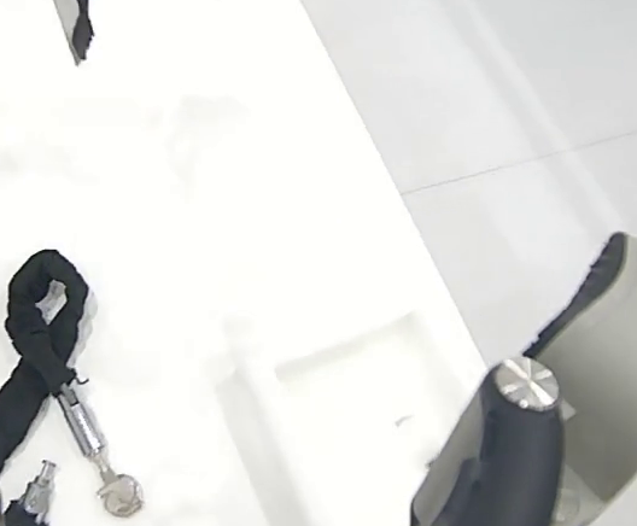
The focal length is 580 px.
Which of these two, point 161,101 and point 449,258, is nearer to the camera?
point 161,101

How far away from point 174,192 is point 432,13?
118.9 centimetres

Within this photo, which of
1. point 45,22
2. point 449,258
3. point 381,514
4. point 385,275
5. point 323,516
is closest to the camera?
point 323,516

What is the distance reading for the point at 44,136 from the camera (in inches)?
20.36

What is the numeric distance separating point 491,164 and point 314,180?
34.71 inches

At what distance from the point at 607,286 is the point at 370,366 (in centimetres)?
38.0

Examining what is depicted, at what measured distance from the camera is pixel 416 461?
0.45 meters

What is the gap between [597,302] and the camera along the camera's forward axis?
95 mm

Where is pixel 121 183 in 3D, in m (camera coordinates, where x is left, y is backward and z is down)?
(0.185, -0.512, -0.072)

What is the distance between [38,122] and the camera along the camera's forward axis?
1.713ft

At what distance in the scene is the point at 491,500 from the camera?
0.08m

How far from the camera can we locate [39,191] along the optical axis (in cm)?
49.6

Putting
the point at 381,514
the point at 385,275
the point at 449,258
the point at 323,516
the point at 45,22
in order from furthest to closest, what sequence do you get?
the point at 449,258, the point at 45,22, the point at 385,275, the point at 381,514, the point at 323,516

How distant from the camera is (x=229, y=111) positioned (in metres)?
0.56

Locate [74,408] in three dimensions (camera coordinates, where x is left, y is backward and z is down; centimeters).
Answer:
(18.8, -42.5, 11.1)

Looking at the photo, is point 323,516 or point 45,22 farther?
point 45,22

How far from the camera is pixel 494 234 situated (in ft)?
4.13

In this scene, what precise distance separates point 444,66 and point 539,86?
23.7cm

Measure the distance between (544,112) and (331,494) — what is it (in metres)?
1.24

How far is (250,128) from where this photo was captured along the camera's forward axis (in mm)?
555

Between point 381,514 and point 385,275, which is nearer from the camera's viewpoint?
point 381,514

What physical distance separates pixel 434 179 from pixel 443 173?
0.03 meters

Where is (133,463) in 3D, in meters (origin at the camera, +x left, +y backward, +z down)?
(0.141, -0.428, 0.151)
